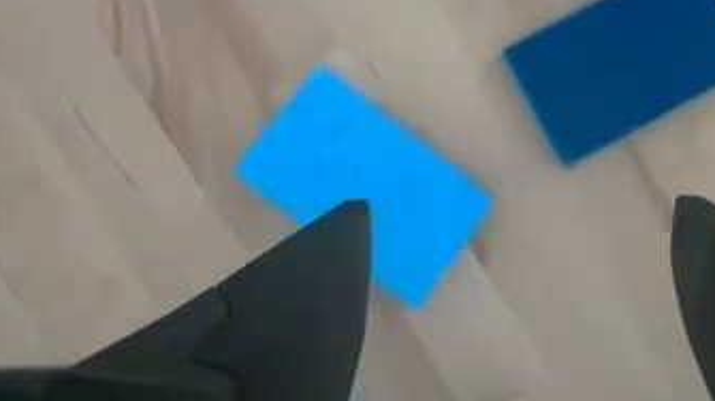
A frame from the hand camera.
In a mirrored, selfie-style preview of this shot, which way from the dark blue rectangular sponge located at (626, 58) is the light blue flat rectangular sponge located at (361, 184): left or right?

right

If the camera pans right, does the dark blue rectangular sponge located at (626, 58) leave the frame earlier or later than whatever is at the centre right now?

later

